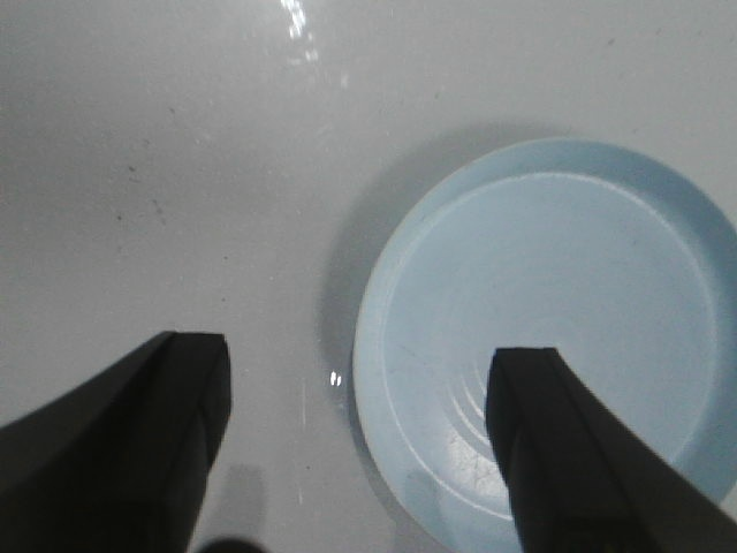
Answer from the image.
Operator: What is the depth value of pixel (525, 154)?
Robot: Roughly 25.3 cm from the viewpoint.
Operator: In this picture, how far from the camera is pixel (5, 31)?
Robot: It's about 22.6 cm away.
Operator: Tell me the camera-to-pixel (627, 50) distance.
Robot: I'd estimate 26.2 cm.
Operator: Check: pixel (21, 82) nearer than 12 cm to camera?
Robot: No.
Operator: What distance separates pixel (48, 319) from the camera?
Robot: It's roughly 22.4 cm from the lens.
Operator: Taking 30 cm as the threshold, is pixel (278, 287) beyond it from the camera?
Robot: No.
